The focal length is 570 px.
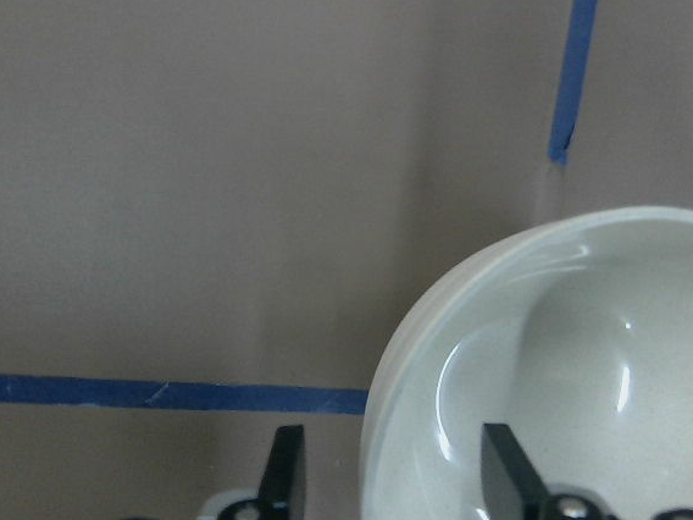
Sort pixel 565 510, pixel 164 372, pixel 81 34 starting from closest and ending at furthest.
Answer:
pixel 565 510 < pixel 81 34 < pixel 164 372

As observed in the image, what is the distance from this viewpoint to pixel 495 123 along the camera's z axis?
20.9 cm

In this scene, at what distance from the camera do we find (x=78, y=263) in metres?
0.190

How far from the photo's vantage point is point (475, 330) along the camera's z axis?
21.5cm

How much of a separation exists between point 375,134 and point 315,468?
12.7 cm

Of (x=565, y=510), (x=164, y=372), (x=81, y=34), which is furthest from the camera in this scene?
(x=164, y=372)

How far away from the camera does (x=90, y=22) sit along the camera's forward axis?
18.0 centimetres

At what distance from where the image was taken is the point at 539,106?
211 millimetres

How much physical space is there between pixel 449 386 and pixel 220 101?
0.133 metres

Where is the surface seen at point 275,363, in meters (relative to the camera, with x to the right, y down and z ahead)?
(-0.026, 0.038, 0.207)

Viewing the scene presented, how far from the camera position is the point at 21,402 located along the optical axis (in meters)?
0.193

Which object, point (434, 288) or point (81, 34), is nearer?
point (81, 34)

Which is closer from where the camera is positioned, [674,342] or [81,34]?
[81,34]

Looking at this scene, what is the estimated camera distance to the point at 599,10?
0.688 feet

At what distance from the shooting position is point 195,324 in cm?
20.0

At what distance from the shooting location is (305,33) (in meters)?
0.192

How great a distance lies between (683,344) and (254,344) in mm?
153

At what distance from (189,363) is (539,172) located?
0.148 metres

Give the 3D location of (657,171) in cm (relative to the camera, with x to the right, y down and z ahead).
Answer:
(12.4, -3.5, 22.4)

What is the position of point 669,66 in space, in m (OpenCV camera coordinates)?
(0.126, -0.075, 0.218)

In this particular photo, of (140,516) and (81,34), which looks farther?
(140,516)

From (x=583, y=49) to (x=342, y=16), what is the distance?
0.092m

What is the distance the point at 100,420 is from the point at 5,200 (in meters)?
0.081
